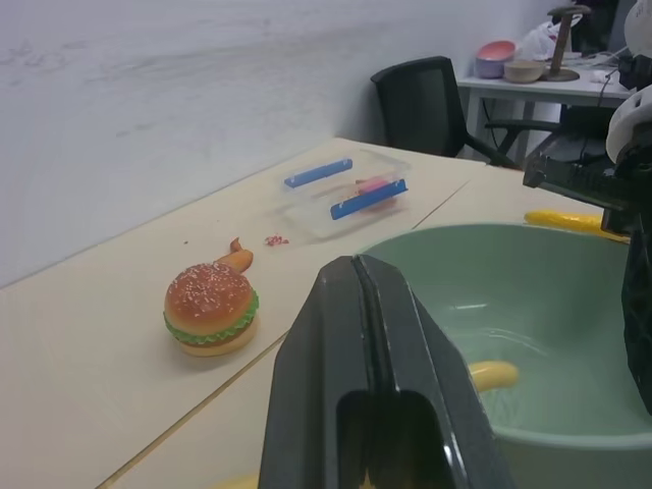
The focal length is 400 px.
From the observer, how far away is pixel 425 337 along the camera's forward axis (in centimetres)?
6.5

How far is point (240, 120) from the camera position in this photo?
2.399ft

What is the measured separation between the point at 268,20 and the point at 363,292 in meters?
0.777

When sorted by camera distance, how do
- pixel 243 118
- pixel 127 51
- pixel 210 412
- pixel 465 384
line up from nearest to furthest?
pixel 465 384 → pixel 210 412 → pixel 127 51 → pixel 243 118

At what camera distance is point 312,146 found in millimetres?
876

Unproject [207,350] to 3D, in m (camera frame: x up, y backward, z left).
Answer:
(-0.096, -0.369, 0.109)

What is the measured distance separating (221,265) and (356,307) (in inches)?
13.48

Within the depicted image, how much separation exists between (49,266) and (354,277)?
24.69 inches

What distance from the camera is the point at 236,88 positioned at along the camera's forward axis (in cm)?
70.9

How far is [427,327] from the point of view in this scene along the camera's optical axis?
0.222ft

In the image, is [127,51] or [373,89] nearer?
[127,51]

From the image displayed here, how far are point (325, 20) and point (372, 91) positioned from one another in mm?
207

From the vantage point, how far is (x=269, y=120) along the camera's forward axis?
77.5cm

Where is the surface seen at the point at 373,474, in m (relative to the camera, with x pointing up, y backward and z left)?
(-0.037, -0.064, -0.008)

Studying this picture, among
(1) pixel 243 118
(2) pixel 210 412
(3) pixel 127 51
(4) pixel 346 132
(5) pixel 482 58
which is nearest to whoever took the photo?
(2) pixel 210 412

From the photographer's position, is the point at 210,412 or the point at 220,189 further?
the point at 220,189

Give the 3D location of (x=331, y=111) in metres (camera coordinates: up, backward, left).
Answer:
(0.299, -0.885, -0.013)

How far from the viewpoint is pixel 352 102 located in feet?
3.036

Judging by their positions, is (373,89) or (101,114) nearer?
(101,114)

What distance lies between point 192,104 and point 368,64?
45.1cm

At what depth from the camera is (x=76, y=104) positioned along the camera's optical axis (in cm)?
54.3

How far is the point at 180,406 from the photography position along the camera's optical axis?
33.2cm

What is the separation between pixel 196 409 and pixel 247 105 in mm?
565
